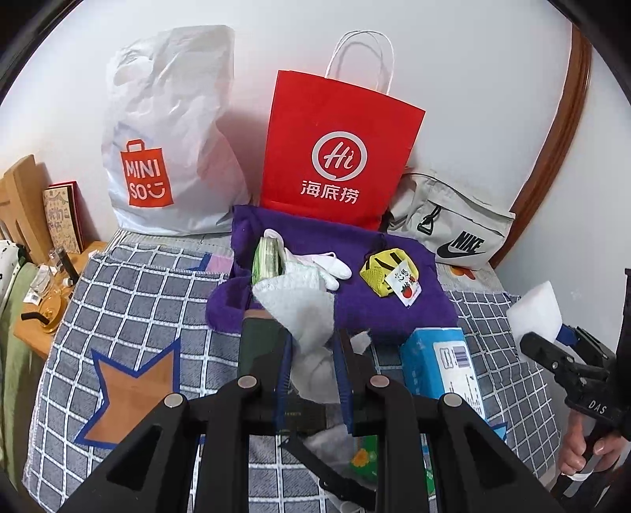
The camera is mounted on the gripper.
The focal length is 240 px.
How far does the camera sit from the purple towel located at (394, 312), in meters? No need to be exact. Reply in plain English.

The camera sees the purple towel located at (394, 312) at a depth of 0.35 m.

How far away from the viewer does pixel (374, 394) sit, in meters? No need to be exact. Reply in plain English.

The depth of pixel (374, 394) is 0.07 m.

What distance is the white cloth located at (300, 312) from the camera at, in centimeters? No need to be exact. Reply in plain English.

Along the camera's viewing axis, the white cloth located at (300, 312) is 11 cm out.

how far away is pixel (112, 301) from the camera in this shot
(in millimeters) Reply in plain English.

Measured from the camera, pixel (112, 301) is 256 mm away.

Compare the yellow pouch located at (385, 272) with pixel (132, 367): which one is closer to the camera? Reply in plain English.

Of the yellow pouch located at (385, 272) and pixel (132, 367), nearest the camera position is pixel (132, 367).

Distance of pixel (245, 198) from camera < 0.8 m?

Yes

